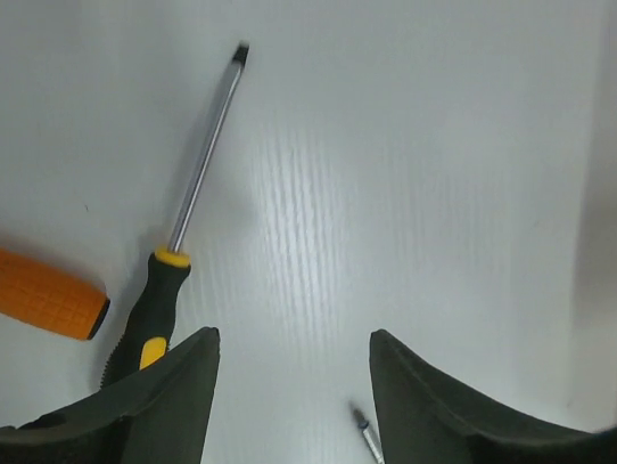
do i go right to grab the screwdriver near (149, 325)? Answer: no
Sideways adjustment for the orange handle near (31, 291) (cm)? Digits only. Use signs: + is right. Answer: -11.3
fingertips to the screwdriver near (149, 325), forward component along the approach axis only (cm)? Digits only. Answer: 3.6
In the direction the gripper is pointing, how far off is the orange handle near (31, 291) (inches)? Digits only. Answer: 1.4
